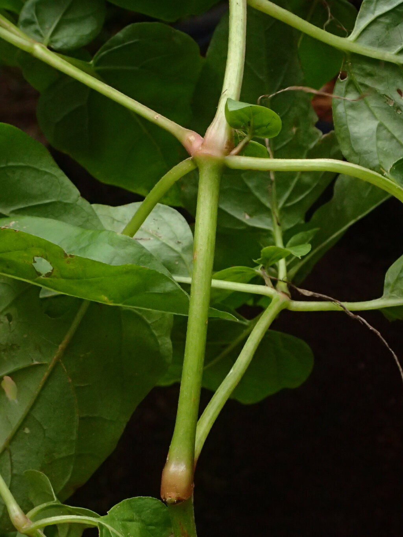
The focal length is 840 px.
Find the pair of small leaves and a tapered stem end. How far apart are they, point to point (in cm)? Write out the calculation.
Pair of small leaves: at (252, 119), depth: about 23.8 cm
Tapered stem end: at (176, 482), depth: about 21.9 cm
Offset across the image: about 10.0 cm
Depth offset = 23.8 - 21.9 = 1.9 cm
Total distance = sqrt(offset across the image^2 + depth offset^2) = sqrt(10.0^2 + 1.9^2) = 10.2 cm
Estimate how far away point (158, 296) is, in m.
0.224
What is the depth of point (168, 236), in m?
0.299
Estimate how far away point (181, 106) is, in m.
0.339
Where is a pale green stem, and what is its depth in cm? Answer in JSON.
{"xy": [193, 338], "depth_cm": 22.6}
